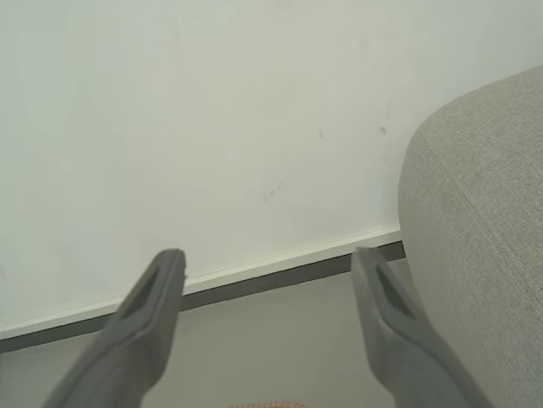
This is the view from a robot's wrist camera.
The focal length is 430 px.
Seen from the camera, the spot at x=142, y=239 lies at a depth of 29 inches.
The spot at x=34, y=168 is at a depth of 27 inches.
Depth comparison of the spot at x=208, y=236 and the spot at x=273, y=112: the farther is the spot at x=208, y=236.
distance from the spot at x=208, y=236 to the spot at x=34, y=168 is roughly 12 inches
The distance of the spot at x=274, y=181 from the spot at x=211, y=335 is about 12 inches.
